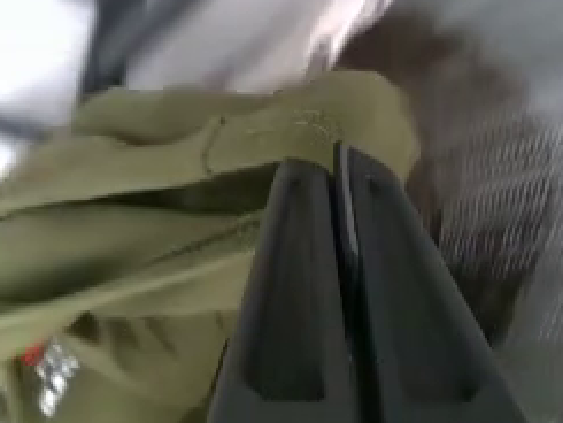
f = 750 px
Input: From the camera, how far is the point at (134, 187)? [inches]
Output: 7.1 inches
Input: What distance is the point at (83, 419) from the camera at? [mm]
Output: 229 millimeters
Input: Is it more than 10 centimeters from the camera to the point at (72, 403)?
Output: yes
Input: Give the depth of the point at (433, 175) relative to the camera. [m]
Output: 0.754 meters
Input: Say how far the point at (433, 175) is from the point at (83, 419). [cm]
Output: 57.6 centimeters
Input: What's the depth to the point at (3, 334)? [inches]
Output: 8.5 inches
